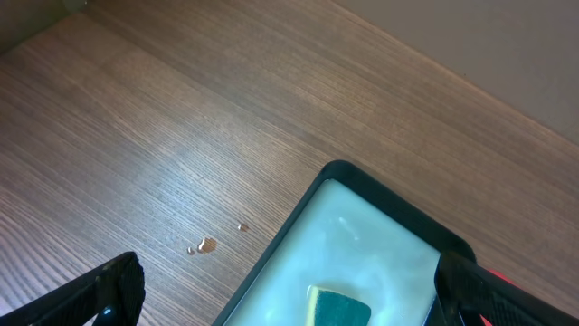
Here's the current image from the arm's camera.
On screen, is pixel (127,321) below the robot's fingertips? Yes.
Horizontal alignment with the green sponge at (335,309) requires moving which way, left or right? Going by the photo, right.
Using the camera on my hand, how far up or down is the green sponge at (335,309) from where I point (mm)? About 167 millimetres down.
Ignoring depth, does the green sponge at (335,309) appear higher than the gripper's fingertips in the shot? No.
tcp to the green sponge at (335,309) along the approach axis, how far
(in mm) Around 112 millimetres forward.
